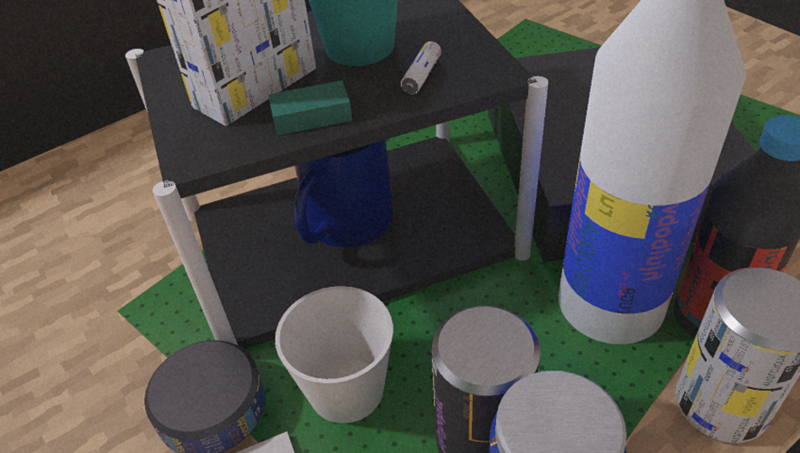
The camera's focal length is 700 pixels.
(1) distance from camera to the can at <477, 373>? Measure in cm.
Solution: About 41.3 cm from the camera.
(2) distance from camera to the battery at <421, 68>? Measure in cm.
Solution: About 50.6 cm from the camera.
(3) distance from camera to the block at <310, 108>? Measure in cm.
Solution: About 47.5 cm from the camera.
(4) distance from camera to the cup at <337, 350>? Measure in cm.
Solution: About 56.1 cm from the camera.
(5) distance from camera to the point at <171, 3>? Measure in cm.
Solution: About 44.1 cm from the camera.
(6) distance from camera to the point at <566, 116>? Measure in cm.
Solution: About 66.6 cm from the camera.
